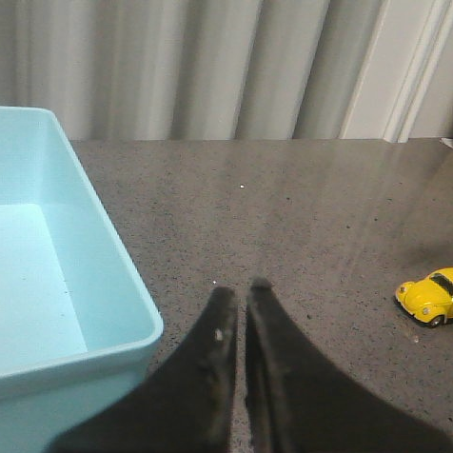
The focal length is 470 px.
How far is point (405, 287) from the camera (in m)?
0.465
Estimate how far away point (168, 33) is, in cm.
63.9
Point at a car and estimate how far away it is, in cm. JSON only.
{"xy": [451, 292], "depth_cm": 45.0}
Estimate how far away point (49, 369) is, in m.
0.192
